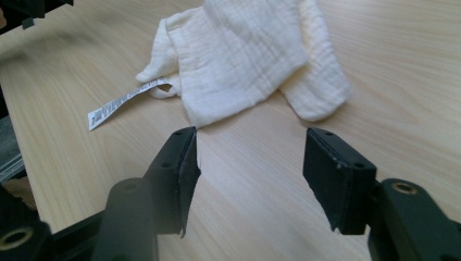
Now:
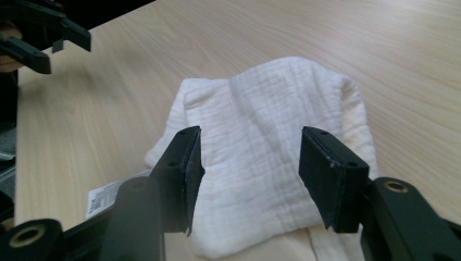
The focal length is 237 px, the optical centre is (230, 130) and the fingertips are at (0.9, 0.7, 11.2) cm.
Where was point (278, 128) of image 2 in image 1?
[249, 23]
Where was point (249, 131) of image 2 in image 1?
[225, 35]
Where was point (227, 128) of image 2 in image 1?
[207, 40]
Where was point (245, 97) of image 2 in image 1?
[218, 9]
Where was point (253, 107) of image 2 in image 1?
[226, 14]
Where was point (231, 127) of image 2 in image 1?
[209, 39]
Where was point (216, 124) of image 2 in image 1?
[197, 38]
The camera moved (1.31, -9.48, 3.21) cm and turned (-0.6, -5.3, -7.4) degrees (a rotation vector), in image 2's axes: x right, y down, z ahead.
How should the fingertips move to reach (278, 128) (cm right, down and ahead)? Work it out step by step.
In image 1: (249, 23)
Lens distortion: small
Without the rotation = (249, 23) rotated by (0.6, 5.3, 7.4) degrees = (286, 23)
Shift in y = 23 - 128 = -105 px
Pixels from centre = 23 - 130 = -107 px
Depth = (focal length * move down - pixels from centre * move ahead) / shift = (237 * (-9.48) - (-107) * 3.21) / (-105) = (-2246.76 - (-343.47)) / (-105) = -1903.29 / (-105) = 18.1 cm
Right of the camera = (x - centre x) * depth / focal length = (278 - 230) * 18.1 / 237 = 3.7 cm
Down from the camera = (y - centre y) * depth / focal length = (128 - 130) * 18.1 / 237 = -0.2 cm
From the fingertips = (right, down, depth) - fingertips = (3.7, -0.2, 18.1) - (0.9, 0.7, 11.2) = (2.8, -0.9, 6.9) cm
Between the fingers? no
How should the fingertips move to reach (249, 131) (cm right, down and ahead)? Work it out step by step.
In image 1: (225, 35)
Lens distortion: small
Without the rotation = (225, 35) rotated by (0.6, 5.3, 7.4) degrees = (259, 33)
Shift in y = 33 - 131 = -98 px
Pixels from centre = 33 - 130 = -97 px
Depth = (focal length * move down - pixels from centre * move ahead) / shift = (237 * (-9.48) - (-97) * 3.21) / (-98) = (-2246.76 - (-311.37)) / (-98) = -1935.39 / (-98) = 19.7 cm
Right of the camera = (x - centre x) * depth / focal length = (249 - 230) * 19.7 / 237 = 1.6 cm
Down from the camera = (y - centre y) * depth / focal length = (131 - 130) * 19.7 / 237 = 0.1 cm
From the fingertips = (right, down, depth) - fingertips = (1.6, 0.1, 19.7) - (0.9, 0.7, 11.2) = (0.7, -0.6, 8.5) cm
Between the fingers? no
